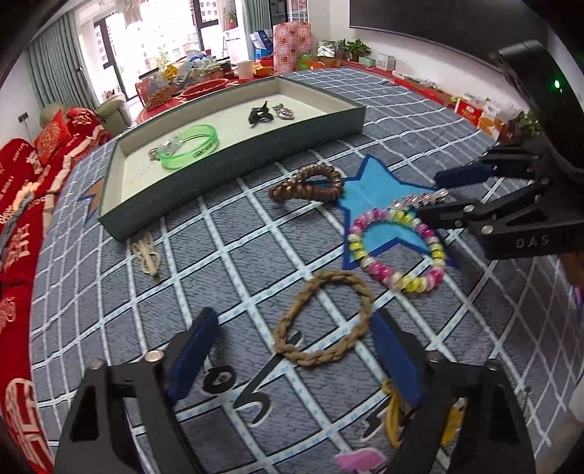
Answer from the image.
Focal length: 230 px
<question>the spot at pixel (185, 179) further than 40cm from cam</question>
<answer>no</answer>
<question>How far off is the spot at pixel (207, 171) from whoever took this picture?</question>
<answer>17.2cm</answer>
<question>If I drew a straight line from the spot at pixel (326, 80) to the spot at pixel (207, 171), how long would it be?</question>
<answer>40.6cm</answer>
